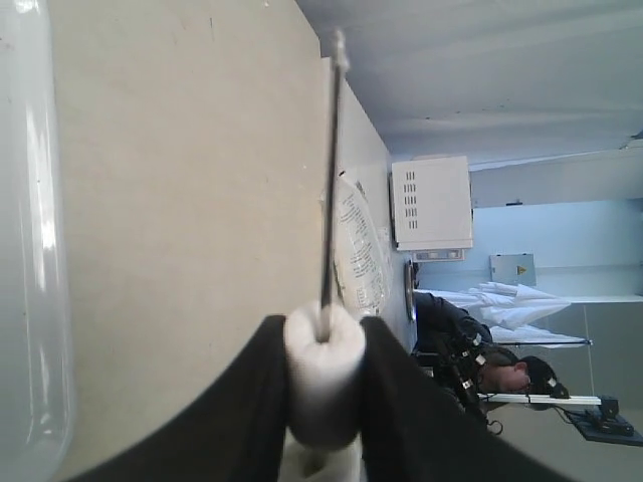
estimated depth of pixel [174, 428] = 7 cm
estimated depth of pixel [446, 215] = 155 cm
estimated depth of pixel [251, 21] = 58 cm
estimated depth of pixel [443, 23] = 106 cm
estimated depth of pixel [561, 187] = 401 cm
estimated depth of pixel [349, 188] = 85 cm
